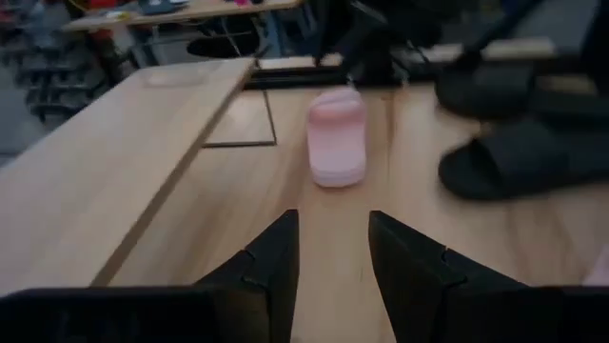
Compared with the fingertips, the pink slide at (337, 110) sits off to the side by 3.7 centimeters to the right.
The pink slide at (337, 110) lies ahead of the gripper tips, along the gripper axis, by 39.6 centimeters.
